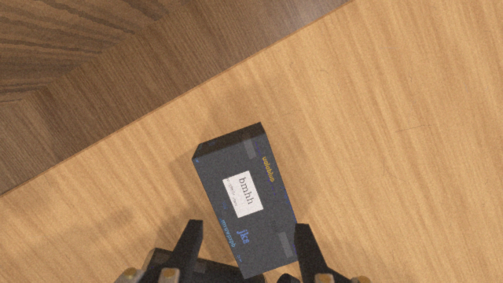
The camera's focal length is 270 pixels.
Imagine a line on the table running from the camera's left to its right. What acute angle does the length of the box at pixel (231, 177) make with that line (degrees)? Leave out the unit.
70

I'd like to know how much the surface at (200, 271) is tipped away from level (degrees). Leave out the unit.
79

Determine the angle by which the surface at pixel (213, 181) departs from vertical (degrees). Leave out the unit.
90

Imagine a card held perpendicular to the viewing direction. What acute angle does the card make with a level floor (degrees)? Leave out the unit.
15

